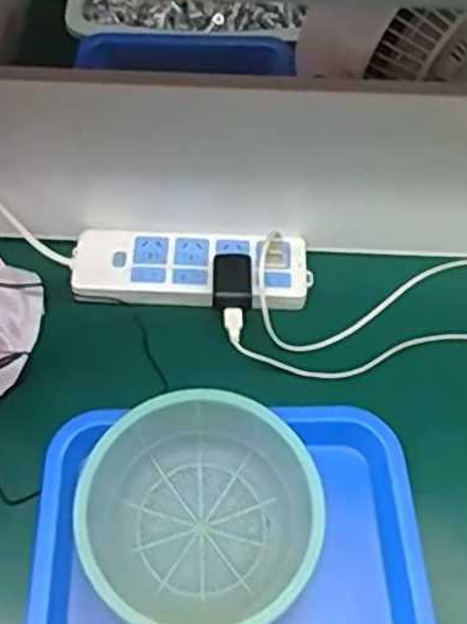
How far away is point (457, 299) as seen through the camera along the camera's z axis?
0.78 metres

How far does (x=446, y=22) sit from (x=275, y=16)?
27.1 centimetres

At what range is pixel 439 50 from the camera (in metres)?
0.66

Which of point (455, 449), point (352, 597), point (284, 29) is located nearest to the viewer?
point (352, 597)

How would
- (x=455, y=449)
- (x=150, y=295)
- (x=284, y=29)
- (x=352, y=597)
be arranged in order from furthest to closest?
(x=284, y=29) → (x=150, y=295) → (x=455, y=449) → (x=352, y=597)

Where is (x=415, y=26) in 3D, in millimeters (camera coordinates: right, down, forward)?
(165, -260, 662)

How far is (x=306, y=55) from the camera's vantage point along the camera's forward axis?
28.18 inches

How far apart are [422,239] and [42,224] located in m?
0.42

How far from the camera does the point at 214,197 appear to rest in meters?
0.80

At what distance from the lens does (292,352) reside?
2.405ft

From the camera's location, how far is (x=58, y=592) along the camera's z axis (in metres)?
0.60

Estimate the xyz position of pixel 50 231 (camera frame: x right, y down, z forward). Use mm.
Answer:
(-203, -90, 810)

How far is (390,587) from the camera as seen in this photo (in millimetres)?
619

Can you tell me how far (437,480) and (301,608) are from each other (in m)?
0.17

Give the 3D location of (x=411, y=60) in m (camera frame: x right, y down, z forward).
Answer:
(0.164, -0.232, 0.673)

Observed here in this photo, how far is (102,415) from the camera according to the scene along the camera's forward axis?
65.7 centimetres

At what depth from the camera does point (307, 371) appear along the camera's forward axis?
0.73 metres

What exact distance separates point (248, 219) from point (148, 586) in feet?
1.29

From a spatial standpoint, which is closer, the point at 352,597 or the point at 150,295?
the point at 352,597

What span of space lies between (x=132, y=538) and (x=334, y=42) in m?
0.48

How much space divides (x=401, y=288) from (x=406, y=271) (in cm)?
2.5

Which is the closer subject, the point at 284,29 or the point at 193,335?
the point at 193,335

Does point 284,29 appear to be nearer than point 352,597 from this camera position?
No
